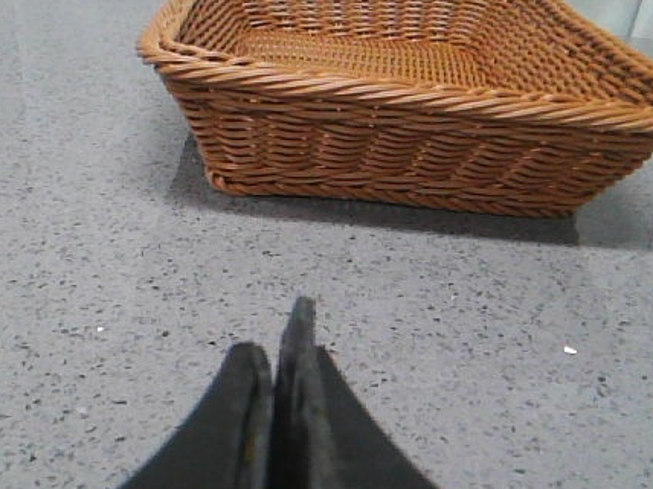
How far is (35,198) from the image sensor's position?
31.0 cm

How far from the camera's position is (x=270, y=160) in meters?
0.318

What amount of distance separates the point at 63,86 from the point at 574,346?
1.065ft

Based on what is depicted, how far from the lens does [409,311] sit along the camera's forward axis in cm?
27.1

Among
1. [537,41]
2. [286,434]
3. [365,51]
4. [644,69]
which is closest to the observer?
[286,434]

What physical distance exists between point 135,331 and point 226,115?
0.332 ft

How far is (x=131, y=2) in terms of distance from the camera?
657 millimetres

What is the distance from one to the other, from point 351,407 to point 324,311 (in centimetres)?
17.4

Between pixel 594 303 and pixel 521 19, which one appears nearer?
pixel 594 303

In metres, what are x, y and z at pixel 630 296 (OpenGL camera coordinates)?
(0.119, -0.020, -0.302)

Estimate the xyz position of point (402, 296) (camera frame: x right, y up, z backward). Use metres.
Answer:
(0.028, -0.019, -0.280)

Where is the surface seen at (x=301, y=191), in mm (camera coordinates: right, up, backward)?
(-11, 24, -335)

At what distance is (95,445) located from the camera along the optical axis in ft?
0.643

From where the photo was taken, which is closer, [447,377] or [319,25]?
[447,377]

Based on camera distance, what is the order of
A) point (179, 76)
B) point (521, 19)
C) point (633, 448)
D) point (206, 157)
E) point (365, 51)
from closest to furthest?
point (633, 448), point (179, 76), point (206, 157), point (521, 19), point (365, 51)

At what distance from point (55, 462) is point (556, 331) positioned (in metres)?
0.174

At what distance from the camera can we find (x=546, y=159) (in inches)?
12.39

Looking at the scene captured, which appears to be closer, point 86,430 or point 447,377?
point 86,430

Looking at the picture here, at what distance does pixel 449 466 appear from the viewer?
0.680 ft

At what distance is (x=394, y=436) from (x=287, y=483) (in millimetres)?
131

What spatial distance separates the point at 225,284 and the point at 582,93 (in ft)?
0.794

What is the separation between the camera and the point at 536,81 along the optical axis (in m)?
0.450

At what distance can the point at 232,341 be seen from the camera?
0.796 ft
